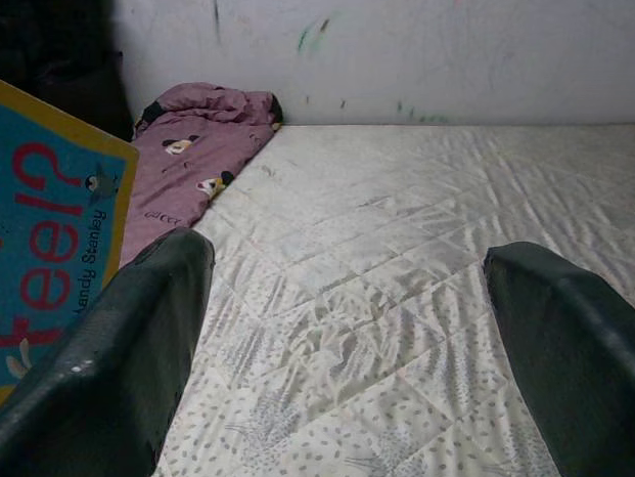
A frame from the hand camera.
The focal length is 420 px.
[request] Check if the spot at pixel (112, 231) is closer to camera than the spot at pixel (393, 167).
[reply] yes
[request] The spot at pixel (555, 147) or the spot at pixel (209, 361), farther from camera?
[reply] The spot at pixel (555, 147) is further away.
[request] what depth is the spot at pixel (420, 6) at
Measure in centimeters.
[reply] I'd estimate 120.9 cm.
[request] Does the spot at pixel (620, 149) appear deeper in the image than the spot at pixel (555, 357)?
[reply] yes
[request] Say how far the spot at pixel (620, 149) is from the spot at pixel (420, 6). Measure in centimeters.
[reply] Roughly 67.7 cm in a straight line.
